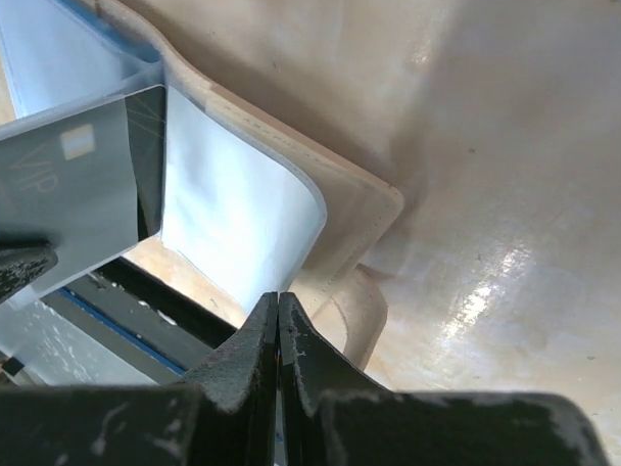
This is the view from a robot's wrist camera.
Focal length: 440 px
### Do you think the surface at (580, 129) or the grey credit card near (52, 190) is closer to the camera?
Depth-wise, of the surface at (580, 129) and the grey credit card near (52, 190), the nearer is the surface at (580, 129).

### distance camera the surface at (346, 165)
Along the camera's viewing axis, the surface at (346, 165) is 11.8 centimetres out.

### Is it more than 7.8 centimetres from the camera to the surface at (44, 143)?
yes

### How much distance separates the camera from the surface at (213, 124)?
Relative to the camera, the surface at (213, 124) sits at a depth of 12.7 centimetres.

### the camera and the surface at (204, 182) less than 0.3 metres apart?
yes

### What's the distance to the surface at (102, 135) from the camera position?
The surface at (102, 135) is at a depth of 12.7 centimetres.

